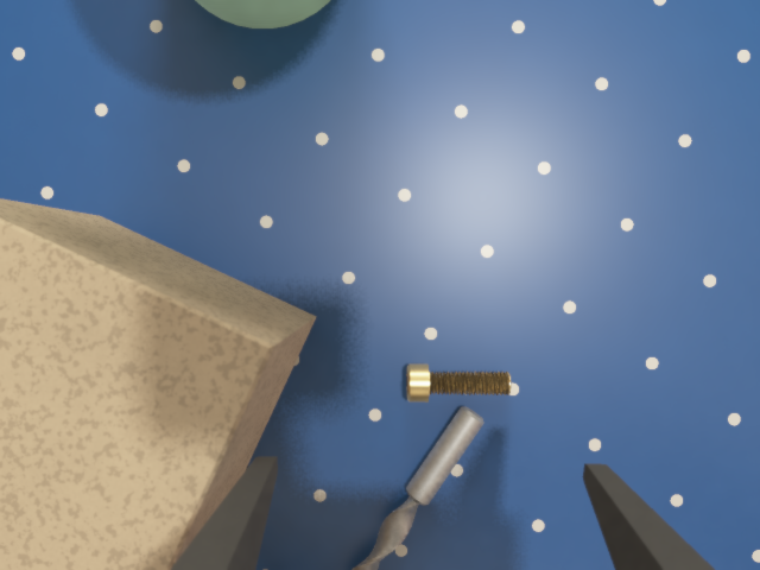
Along the approach axis, how far is point <372, 221> ahead of the jaws?
A. 17.4 cm B. 8.1 cm
B
Would you need to slide right to line up with the box at <124, 391>?
A. No B. Yes
A
From the tips of the fingers, how far forward along the approach axis is the bolt at <454, 382>?
A. 5.8 cm B. 21.5 cm C. 11.2 cm D. 3.0 cm
A
Need to align with point <278, 168>: what's my horizontal and vertical correction?
A. 4.7 cm to the right, 5.7 cm up B. 4.7 cm to the left, 5.7 cm down C. 4.7 cm to the left, 5.7 cm up D. 4.7 cm to the right, 5.7 cm down
C
